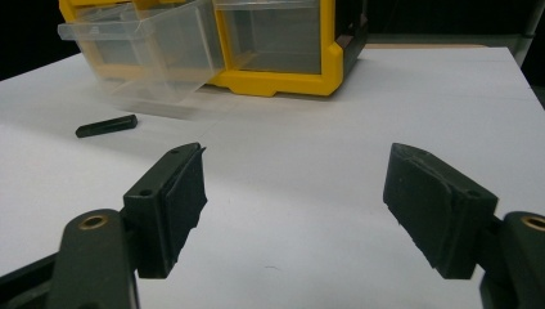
In terms of distance to the camera, which is greater: the spot at pixel (536,192) or the spot at pixel (34,200)?
A) the spot at pixel (536,192)
B) the spot at pixel (34,200)
B
What depth does the camera see the spot at pixel (210,285) at?
A) 0.240m
B) 0.408m
C) 0.141m
D) 0.692m
C
Is the spot at pixel (185,35) nearer to the camera than the spot at pixel (94,122), or the other way round?
A) the spot at pixel (185,35)
B) the spot at pixel (94,122)
A
